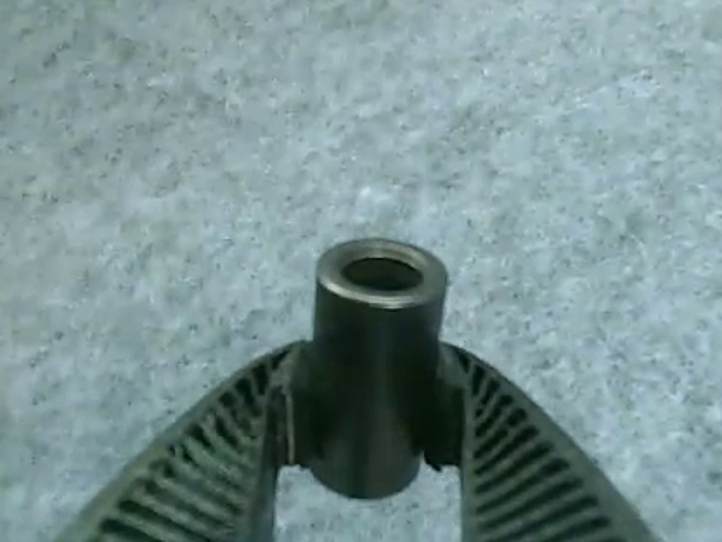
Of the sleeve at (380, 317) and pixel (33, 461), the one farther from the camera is pixel (33, 461).
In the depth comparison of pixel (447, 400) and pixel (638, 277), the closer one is pixel (447, 400).
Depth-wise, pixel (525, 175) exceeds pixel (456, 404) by 3 inches.
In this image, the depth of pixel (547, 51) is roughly 8 inches.
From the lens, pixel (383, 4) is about 9 inches away.
